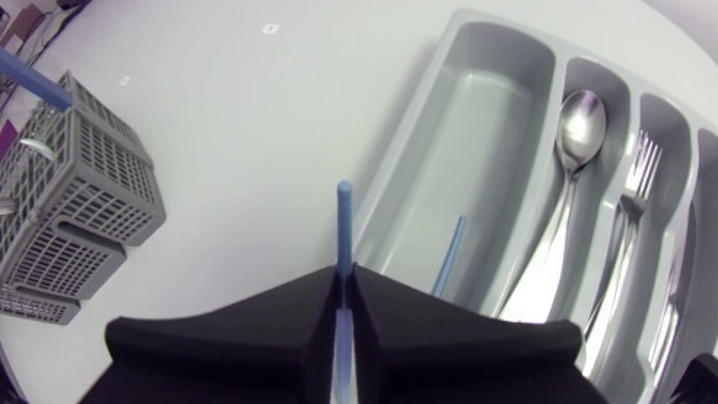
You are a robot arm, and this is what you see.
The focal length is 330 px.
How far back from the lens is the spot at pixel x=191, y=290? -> The depth is 23.9 centimetres.
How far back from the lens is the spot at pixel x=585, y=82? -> The depth is 19.8 centimetres.
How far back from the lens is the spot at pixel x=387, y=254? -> The depth is 22.1 centimetres.
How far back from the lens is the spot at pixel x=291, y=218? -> The depth is 24.5 centimetres.
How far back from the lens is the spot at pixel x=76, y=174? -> The depth is 16.9 centimetres.
